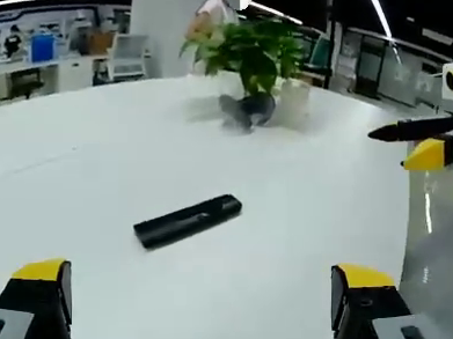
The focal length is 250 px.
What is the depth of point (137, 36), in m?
2.443
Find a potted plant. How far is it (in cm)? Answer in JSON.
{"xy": [253, 66], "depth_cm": 66.9}
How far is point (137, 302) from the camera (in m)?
0.199
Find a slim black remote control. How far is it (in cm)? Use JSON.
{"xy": [189, 220], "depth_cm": 30.3}
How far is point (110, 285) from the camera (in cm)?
21.2
